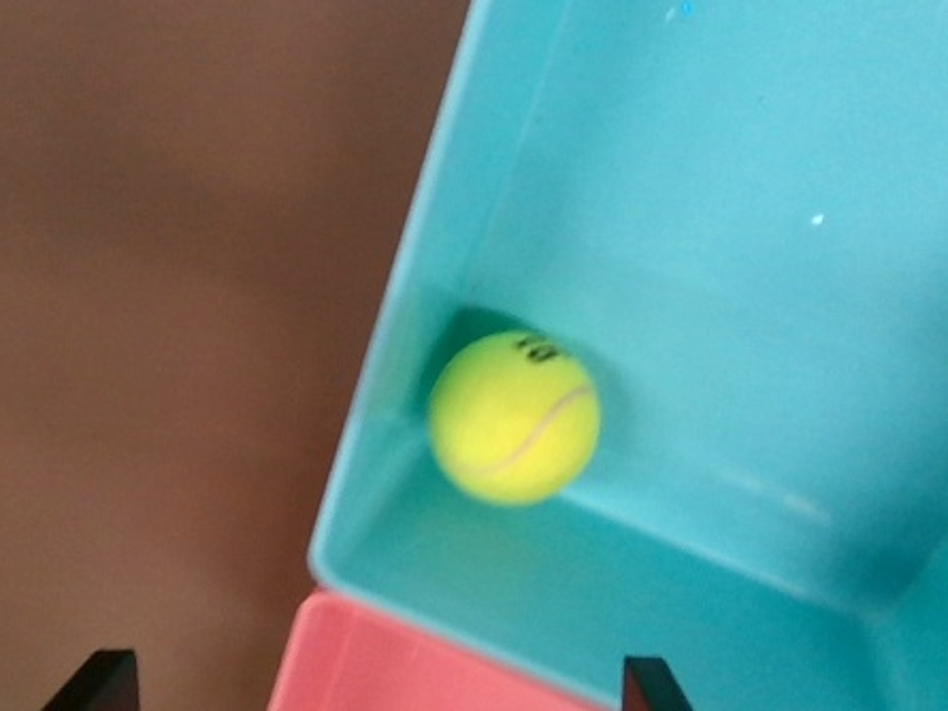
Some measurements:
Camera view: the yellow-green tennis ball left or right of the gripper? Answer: right
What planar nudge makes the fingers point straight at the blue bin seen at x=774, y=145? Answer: right by 12.9 cm, then up by 12.5 cm
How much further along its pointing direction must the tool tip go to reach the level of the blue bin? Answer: 13.8 cm
